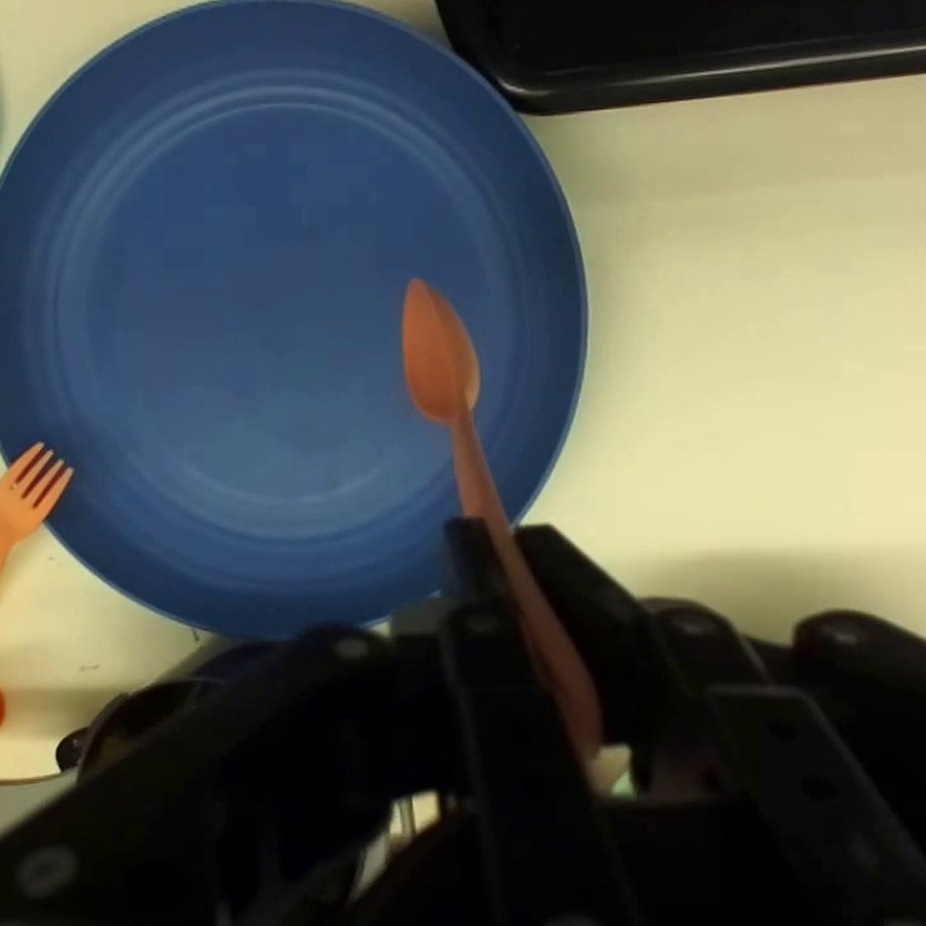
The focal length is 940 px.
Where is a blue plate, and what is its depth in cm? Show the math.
Location: (251, 323)
Edge pixels: (68, 490), (512, 113)
Span in the image = √((512 - 68)² + (490 - 113)²) = 582 px
True span ≈ 23.6 cm
Depth = focal length · true span / span in the image = 940 · 23.6 / 582 = 38.1 cm
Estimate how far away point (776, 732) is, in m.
0.10
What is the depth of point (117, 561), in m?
0.40
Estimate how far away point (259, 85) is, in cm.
37.5
